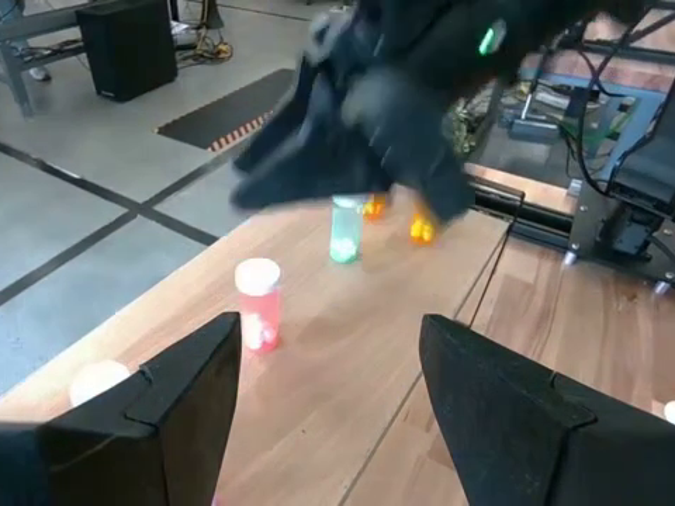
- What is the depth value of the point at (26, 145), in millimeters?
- Measured from the camera, the point at (26, 145) is 2457 mm away.
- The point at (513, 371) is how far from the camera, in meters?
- Along the camera's viewing axis, the point at (513, 371) is 0.078 m out.
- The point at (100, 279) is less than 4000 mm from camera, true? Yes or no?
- Yes
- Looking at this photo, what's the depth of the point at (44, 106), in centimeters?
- The camera is separated from the point at (44, 106) by 286.2 cm.
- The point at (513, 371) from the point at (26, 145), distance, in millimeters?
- distance from the point at (513, 371) to the point at (26, 145) is roughly 3062 mm
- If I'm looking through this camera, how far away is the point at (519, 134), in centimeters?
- From the lens, the point at (519, 134) is about 257.6 cm away.
